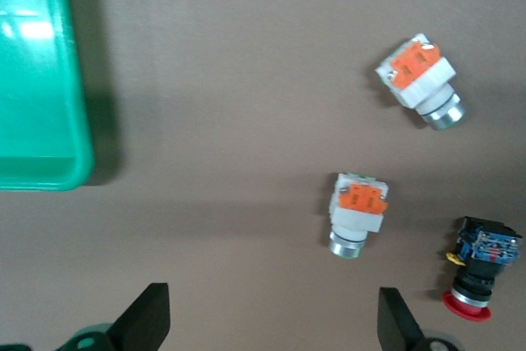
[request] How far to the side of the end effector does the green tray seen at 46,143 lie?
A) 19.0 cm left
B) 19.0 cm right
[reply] A) 19.0 cm left
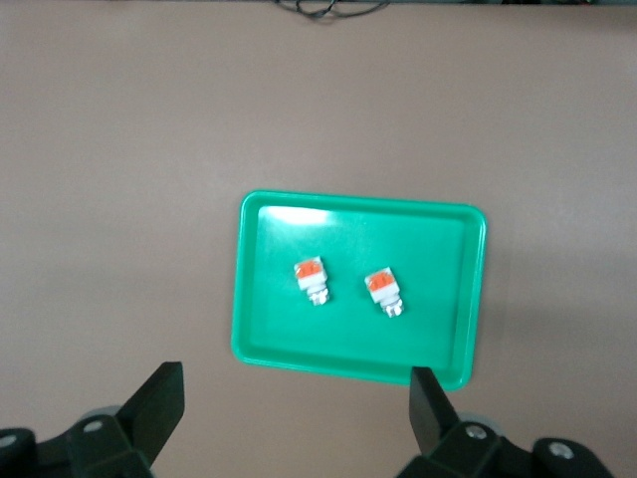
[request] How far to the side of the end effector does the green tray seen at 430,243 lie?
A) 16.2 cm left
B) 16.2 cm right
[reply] B) 16.2 cm right
